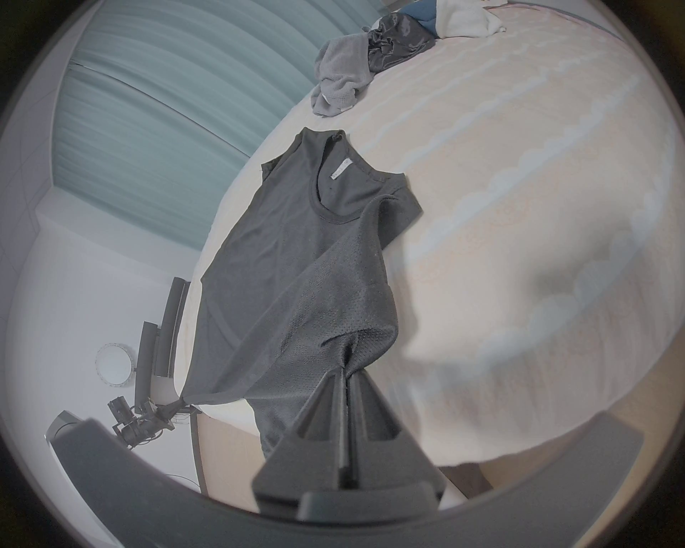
### How much distance separates the camera from the point at (281,175) in cm?
The point at (281,175) has a depth from the camera of 33.5 cm.

### Where along the depth axis is the point at (480,130), counting from the camera in cm?
From the lens, the point at (480,130) is about 10.4 cm away.

### Estimate how far the point at (226,223) lies from the point at (480,130) in the physical scene. Report lengths in cm.
Between the point at (480,130) and the point at (226,223), the distance is 76.1 cm.

### I need to know which of the point at (422,427) and the point at (235,329) is farther from the camera.
Comparing the point at (422,427) with the point at (235,329), the object at greater depth is the point at (235,329).

